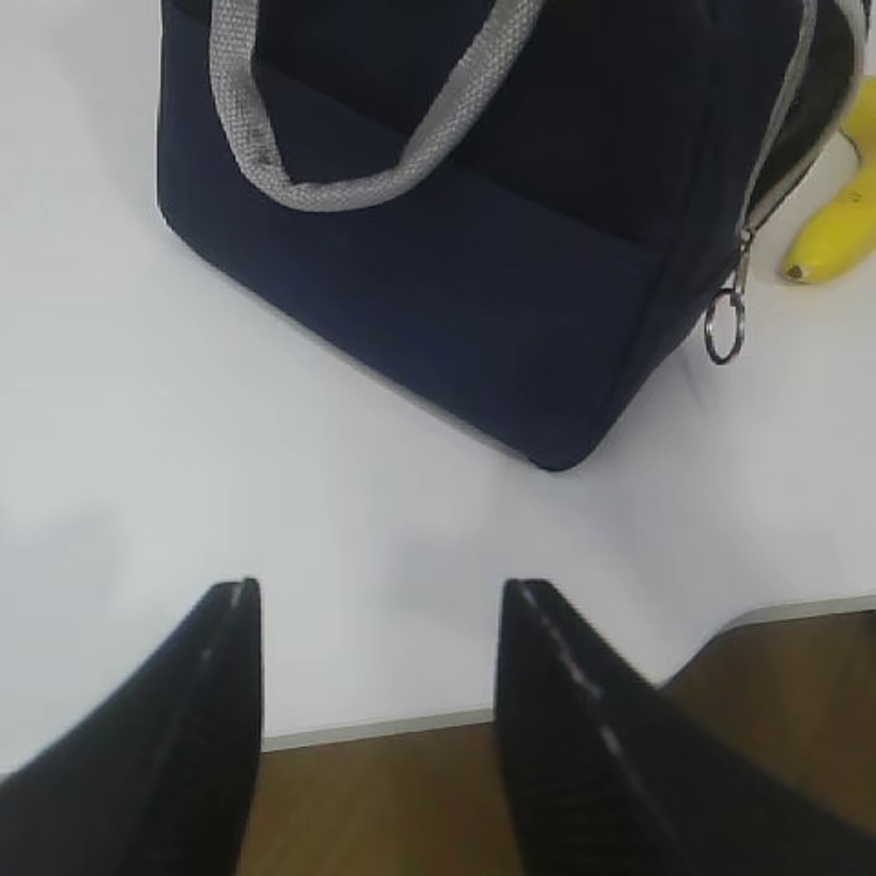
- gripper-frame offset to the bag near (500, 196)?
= right 0.038 m / up 0.035 m / forward 0.178 m
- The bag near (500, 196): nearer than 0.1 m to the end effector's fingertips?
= no
